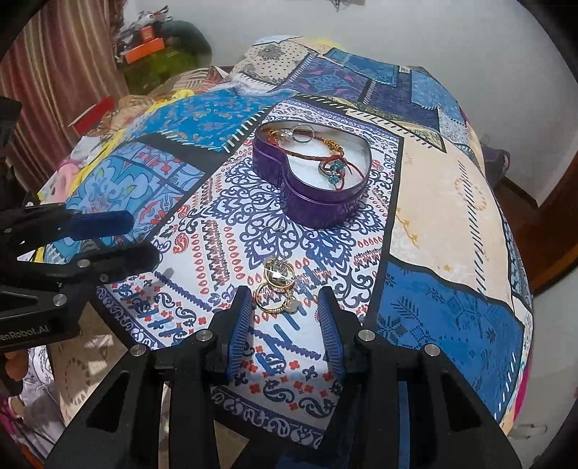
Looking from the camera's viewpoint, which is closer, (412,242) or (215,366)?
(215,366)

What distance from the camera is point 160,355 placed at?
6.7 centimetres

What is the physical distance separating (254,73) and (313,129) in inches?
17.64

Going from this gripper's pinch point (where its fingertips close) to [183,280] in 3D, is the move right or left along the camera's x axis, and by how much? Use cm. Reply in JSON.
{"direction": "left", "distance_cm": 6.4}

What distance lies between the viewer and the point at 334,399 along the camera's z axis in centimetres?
7.9

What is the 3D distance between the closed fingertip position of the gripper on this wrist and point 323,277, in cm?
2.7

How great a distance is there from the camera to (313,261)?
0.14 m

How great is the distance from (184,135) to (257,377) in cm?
26.8

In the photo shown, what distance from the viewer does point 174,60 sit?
1.09 metres

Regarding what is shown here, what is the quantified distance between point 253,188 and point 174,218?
0.07 m

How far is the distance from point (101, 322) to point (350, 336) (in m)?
0.14

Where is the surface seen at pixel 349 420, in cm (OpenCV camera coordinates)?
(2.9, 7.8, 6.9)

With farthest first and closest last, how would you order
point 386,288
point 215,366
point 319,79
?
point 319,79 > point 386,288 > point 215,366

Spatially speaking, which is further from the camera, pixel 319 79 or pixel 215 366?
pixel 319 79

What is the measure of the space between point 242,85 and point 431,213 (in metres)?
0.49

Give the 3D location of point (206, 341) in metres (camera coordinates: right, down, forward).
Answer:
(-0.028, 0.039, 0.074)

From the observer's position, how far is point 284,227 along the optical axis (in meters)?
0.15

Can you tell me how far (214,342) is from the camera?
75 millimetres

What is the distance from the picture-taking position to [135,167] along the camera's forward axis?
19.3 centimetres

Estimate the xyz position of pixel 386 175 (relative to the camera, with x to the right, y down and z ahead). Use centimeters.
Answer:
(10.6, -6.4, 20.3)

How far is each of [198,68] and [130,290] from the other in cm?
201.2

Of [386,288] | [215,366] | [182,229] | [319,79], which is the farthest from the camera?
[319,79]

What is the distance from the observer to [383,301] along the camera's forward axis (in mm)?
122

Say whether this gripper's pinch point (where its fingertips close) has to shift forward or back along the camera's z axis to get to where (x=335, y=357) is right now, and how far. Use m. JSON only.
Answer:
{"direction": "back", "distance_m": 0.053}

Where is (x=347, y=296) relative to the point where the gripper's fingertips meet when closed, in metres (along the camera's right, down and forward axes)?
(0.038, -0.002, -0.004)

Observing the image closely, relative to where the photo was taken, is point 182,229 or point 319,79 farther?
point 319,79

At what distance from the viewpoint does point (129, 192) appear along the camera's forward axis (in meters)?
0.18
